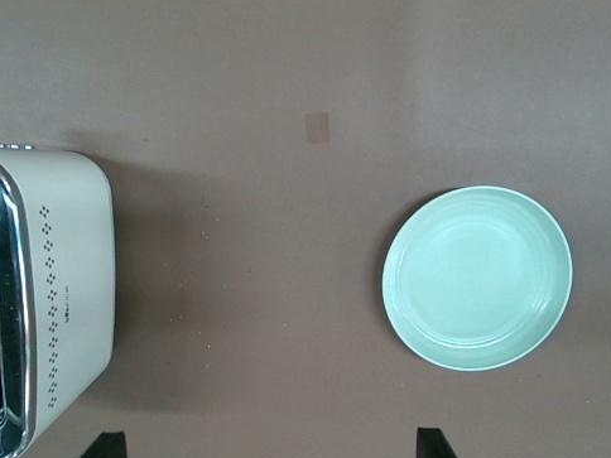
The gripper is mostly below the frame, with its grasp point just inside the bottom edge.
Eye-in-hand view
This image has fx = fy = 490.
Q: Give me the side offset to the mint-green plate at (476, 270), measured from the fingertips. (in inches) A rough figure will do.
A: right by 8 in
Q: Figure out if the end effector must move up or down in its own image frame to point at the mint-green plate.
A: up
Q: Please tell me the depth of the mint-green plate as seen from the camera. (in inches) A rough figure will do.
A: 21 in
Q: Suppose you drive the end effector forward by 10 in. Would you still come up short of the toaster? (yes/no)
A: no
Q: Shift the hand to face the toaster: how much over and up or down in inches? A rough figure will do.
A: left by 8 in and up by 3 in
